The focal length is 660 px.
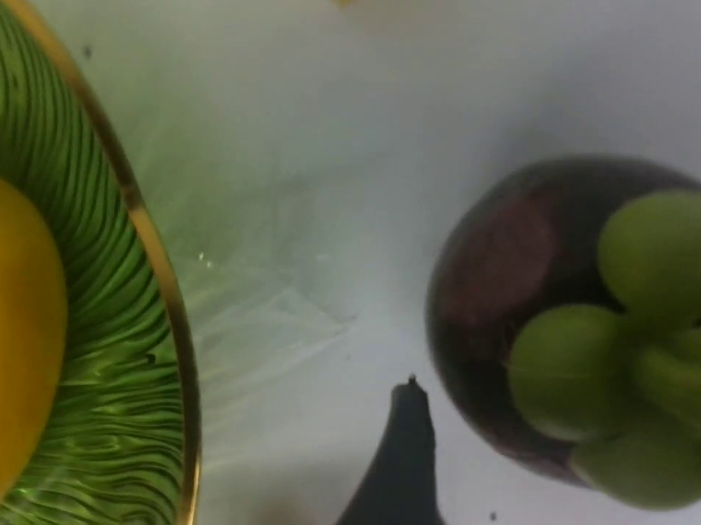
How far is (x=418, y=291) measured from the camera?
0.532ft

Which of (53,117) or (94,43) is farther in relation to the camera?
(94,43)

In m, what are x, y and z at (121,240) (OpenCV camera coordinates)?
(-0.053, -0.005, 0.154)

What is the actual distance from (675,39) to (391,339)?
94mm

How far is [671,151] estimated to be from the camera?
150mm

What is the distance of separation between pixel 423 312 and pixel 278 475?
57mm

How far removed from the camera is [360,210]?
16.4 centimetres

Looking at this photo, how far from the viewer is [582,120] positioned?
15.4 centimetres

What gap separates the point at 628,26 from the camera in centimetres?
15.1

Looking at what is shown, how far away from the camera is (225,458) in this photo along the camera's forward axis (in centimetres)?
17.3

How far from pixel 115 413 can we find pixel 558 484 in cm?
10.9

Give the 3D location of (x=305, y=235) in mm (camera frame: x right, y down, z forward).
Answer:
(-11, -7, 167)

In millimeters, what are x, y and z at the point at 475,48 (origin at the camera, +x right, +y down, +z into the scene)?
(29, -50, 157)

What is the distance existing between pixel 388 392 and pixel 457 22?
9.1 cm

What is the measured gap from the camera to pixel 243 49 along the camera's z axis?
0.167 meters

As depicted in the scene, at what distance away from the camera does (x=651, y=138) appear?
0.151 meters

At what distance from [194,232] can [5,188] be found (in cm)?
4.4

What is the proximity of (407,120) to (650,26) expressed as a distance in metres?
0.057

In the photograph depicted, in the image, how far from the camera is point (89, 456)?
0.166m
